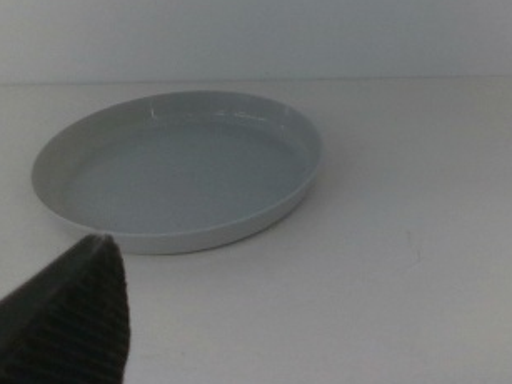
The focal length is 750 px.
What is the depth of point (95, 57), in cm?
64.1
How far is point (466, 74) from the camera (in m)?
0.65
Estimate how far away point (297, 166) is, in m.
0.51
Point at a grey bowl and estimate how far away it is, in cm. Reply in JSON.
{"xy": [180, 169], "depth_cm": 51.0}
